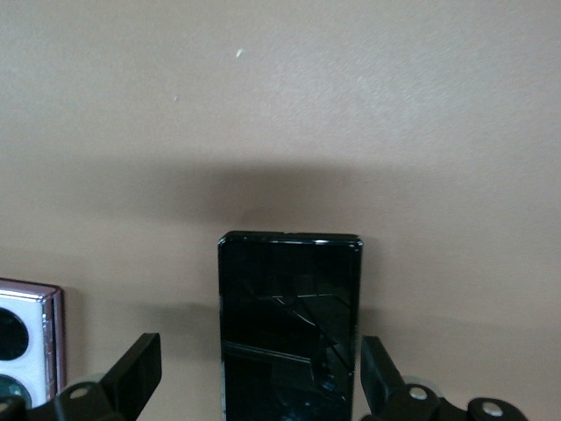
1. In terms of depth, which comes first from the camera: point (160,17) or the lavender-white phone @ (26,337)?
Point (160,17), by the look of it.
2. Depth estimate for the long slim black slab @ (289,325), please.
About 16.9 cm.
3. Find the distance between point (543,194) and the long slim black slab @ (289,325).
My estimate is 13.6 cm.
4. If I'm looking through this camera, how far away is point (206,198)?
Roughly 17.0 cm.
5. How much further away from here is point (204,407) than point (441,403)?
9.6 cm.
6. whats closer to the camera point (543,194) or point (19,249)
Going with point (543,194).
